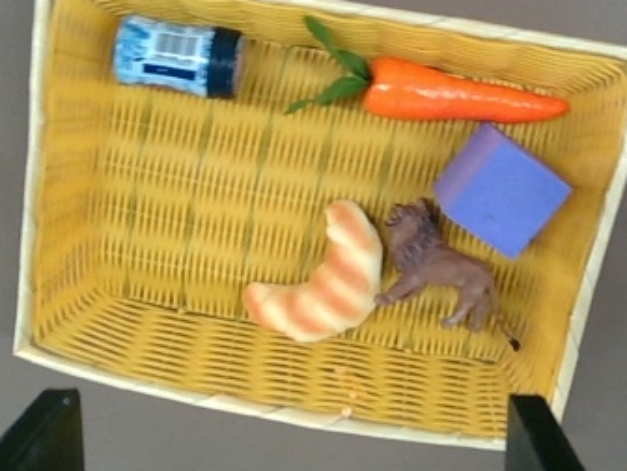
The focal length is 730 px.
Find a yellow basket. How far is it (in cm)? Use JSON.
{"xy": [168, 199], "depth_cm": 54.0}
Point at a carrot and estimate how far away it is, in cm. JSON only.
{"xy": [402, 88], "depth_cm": 47.9}
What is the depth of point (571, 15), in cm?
50.4
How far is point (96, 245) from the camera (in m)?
0.55
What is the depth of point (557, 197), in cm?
46.5
